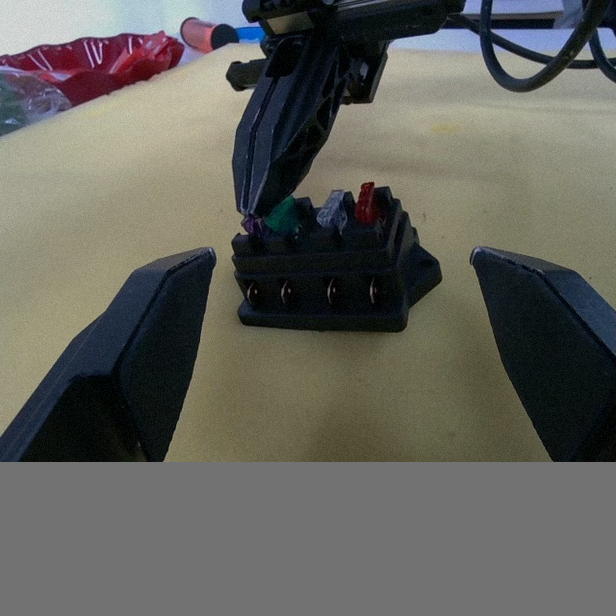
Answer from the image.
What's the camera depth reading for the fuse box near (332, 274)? 0.134 m
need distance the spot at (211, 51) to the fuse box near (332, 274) 0.572 m
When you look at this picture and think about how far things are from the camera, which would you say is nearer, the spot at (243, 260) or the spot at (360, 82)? the spot at (243, 260)
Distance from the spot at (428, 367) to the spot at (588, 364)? 0.060 m
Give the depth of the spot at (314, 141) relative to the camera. 0.153 m
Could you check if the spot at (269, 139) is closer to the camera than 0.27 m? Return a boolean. true
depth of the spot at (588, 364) 0.061 m
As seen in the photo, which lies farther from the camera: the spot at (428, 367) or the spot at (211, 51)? the spot at (211, 51)
